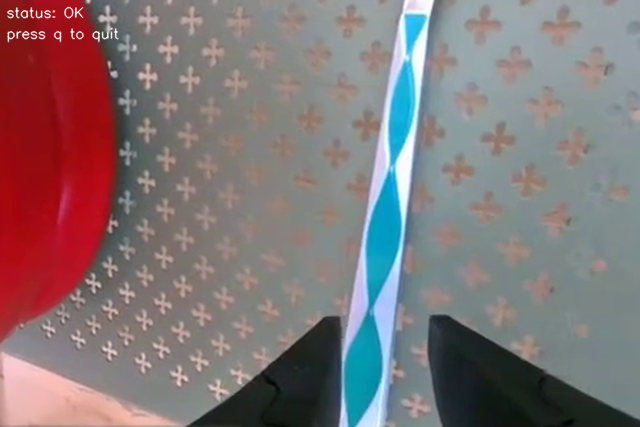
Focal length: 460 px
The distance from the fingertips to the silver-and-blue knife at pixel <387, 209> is 1.2 in.
